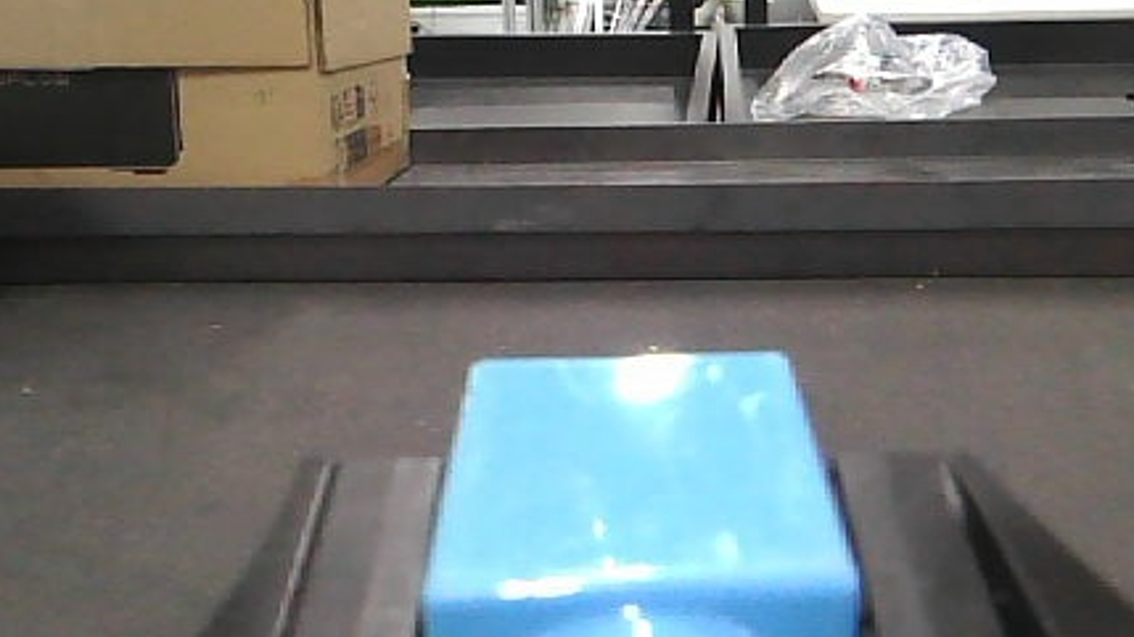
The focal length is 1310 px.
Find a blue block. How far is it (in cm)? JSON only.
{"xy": [641, 603], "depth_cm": 8.5}
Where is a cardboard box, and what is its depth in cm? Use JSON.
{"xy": [25, 35], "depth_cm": 95.0}
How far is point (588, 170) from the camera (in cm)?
115.8
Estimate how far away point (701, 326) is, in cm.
87.6
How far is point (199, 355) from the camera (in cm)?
86.5
